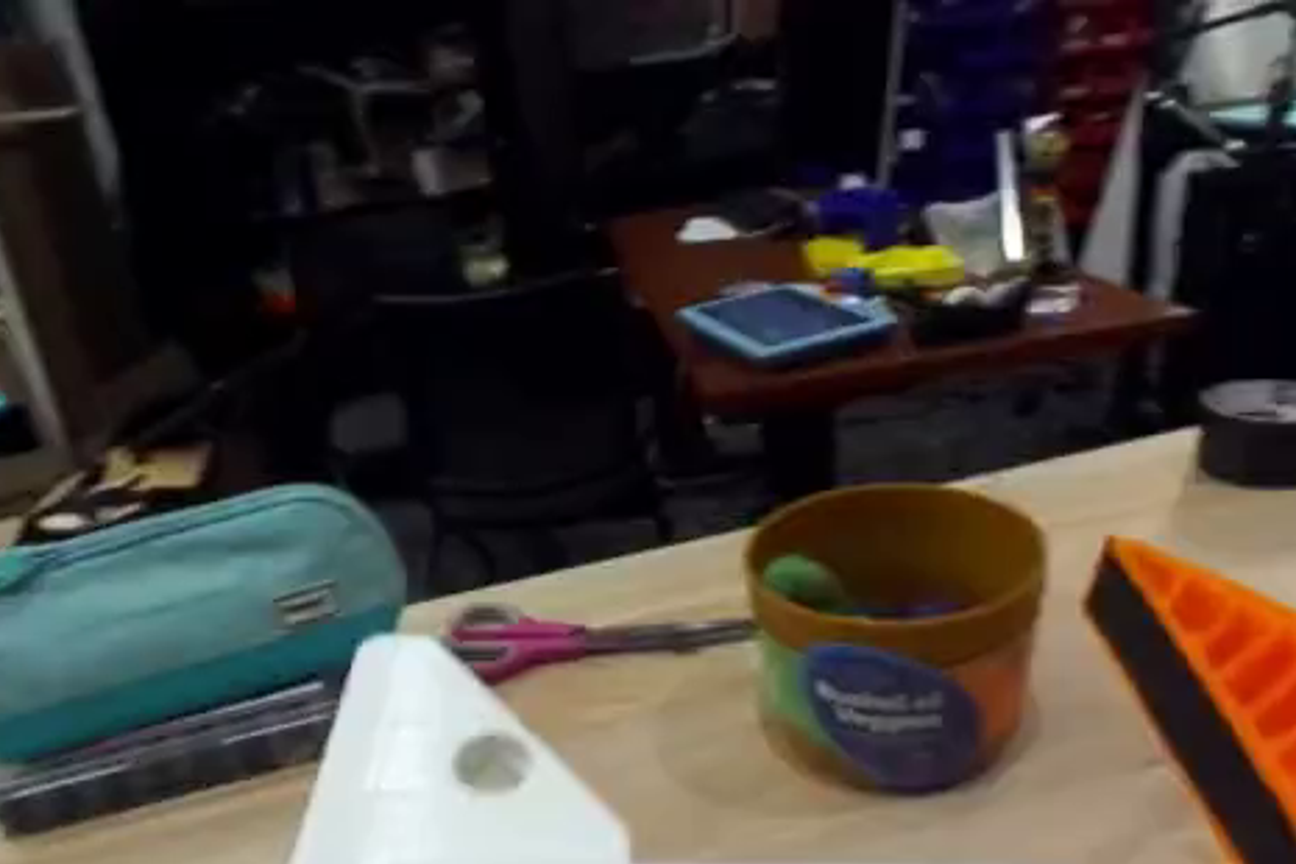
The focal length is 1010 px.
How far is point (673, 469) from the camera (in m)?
2.898
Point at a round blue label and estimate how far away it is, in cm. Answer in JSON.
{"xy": [898, 714], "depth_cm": 43.7}
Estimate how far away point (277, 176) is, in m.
3.936
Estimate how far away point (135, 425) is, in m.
3.340
